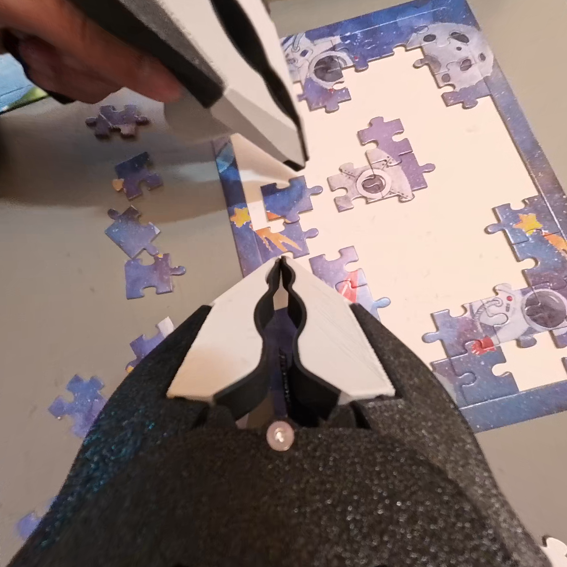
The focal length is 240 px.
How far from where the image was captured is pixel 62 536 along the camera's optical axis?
0.040m

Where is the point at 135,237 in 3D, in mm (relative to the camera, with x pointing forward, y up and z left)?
(168, 33, 104)

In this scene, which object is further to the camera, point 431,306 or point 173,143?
point 173,143

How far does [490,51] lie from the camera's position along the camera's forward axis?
0.177 m

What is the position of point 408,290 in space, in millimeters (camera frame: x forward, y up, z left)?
(152, -5, -80)

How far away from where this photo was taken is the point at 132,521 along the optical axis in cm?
4.0

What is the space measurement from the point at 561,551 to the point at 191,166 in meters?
0.315

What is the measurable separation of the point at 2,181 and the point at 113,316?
0.474 feet

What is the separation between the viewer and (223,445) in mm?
50

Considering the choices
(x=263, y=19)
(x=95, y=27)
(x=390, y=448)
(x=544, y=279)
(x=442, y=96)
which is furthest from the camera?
(x=442, y=96)

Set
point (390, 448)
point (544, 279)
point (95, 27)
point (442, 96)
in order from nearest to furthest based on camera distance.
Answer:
point (390, 448), point (95, 27), point (544, 279), point (442, 96)

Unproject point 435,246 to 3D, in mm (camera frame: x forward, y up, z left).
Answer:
(156, 24, -100)

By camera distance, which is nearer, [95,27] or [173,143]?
[95,27]

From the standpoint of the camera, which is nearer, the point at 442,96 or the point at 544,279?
the point at 544,279

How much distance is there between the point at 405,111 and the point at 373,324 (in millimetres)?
175

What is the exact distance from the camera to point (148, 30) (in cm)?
7.5

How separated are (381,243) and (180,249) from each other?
0.449ft

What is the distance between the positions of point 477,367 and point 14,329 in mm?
299

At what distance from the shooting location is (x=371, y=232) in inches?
6.32

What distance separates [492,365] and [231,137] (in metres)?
0.230

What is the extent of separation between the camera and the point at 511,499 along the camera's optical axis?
12.9cm

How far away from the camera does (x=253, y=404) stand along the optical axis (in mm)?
75

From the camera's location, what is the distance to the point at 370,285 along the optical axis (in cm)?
15.4
